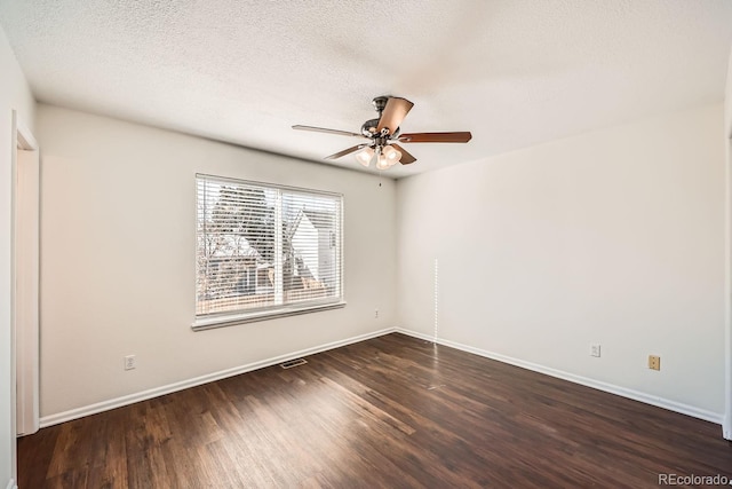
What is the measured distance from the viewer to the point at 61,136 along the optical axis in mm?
2432

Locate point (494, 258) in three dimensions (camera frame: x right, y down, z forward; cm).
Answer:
(154, 16, 372)

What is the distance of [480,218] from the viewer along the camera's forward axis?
12.6 feet

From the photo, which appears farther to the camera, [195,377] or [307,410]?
[195,377]

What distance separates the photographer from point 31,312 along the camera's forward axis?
2227 mm

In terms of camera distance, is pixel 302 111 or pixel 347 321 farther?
pixel 347 321

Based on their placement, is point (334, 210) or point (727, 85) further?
point (334, 210)

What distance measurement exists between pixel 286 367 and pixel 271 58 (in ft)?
9.79

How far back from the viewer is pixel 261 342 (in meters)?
3.50

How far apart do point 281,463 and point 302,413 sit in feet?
1.88

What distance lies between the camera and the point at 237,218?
3363 mm

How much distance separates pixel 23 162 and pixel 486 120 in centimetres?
357

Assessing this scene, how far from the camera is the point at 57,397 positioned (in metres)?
2.39

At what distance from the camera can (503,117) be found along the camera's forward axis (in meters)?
2.65

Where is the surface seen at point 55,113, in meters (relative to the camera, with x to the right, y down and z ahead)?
(-2.40, -1.01, 2.41)

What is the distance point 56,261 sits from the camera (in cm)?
240

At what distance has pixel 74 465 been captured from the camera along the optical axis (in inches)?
75.5

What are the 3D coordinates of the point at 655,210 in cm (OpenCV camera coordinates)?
(245, -29, 263)

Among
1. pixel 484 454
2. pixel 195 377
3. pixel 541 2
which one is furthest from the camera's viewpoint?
pixel 195 377

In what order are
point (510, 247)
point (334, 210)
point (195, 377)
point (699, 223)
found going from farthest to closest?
point (334, 210) > point (510, 247) > point (195, 377) > point (699, 223)

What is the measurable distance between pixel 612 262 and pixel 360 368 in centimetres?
268

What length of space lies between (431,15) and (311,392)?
294 cm

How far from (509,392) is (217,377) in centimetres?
284
